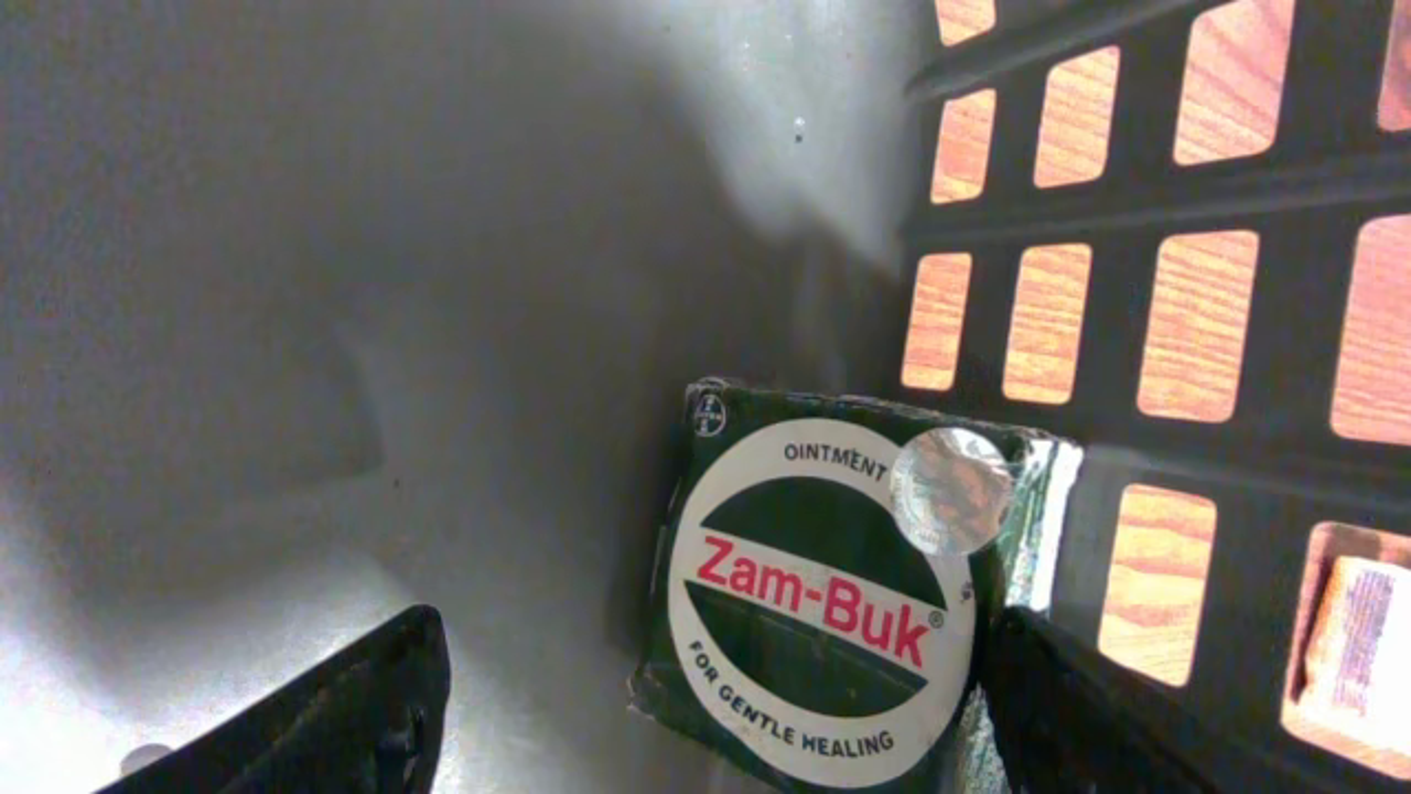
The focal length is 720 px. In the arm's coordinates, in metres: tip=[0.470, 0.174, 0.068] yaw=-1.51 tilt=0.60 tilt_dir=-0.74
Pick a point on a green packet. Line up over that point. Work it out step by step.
Green packet: pixel (816, 649)
Going straight down, the gripper lands at: (593, 559)
Error right in the picture: about 0.023 m
Error up in the picture: about -0.005 m
Picture right, in the arm's axes = (cos(yaw), sin(yaw)) = (cos(-1.51), sin(-1.51)) = (0.061, -0.998)
Picture up, in the arm's axes = (-sin(yaw), cos(yaw)) = (0.998, 0.061)
Move = error right * picture right + error up * picture up = 0.023 * (0.061, -0.998) + (-0.005) * (0.998, 0.061) = (-0.004, -0.023) m
New position = tip + move = (0.470, 0.174) + (-0.004, -0.023) = (0.466, 0.151) m
Distance to move = sqrt((-0.004)^2 + (-0.023)^2) = 0.023 m
Lined up before the move (within 0.02 m)? 0.023 >= 0.02, so no
